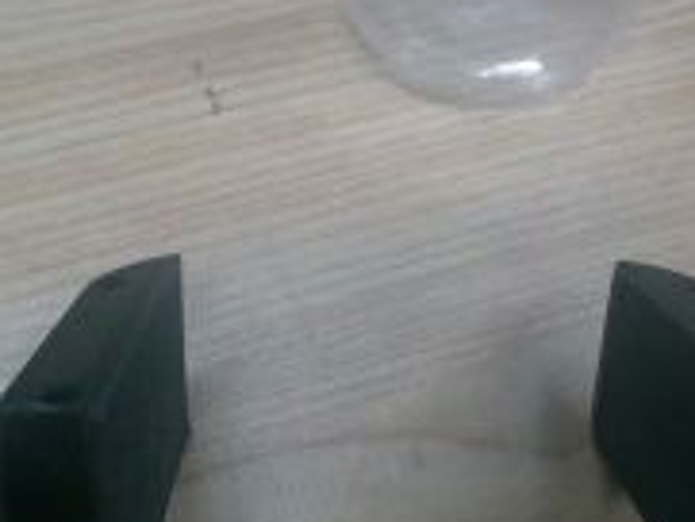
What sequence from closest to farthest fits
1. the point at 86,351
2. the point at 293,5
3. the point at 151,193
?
the point at 86,351
the point at 151,193
the point at 293,5

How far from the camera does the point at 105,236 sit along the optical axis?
4.79 inches

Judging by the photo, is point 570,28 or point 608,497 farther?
point 570,28

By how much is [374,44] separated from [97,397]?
9.3 centimetres

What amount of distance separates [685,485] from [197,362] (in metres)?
0.062

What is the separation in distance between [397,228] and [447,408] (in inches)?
1.14

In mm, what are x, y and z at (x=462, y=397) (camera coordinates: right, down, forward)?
(15, 18, 111)

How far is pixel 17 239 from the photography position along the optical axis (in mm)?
120

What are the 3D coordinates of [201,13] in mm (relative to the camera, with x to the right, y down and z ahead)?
(-25, -43, 146)

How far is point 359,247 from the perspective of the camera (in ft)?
0.402

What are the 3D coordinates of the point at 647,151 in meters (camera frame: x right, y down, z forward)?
(0.047, -0.017, 0.134)

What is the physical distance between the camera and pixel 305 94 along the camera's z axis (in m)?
0.137

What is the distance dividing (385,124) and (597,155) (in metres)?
0.033

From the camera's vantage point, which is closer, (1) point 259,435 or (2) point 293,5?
(1) point 259,435

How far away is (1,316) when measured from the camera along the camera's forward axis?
114 mm

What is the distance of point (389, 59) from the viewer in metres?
0.140

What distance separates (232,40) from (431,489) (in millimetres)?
83

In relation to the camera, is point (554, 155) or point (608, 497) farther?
point (554, 155)

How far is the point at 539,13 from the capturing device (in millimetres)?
147

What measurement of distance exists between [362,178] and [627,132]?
0.044m

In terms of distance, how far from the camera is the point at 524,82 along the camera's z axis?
0.453 feet

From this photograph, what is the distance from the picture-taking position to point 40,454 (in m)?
0.065

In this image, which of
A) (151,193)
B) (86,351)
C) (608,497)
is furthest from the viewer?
(151,193)
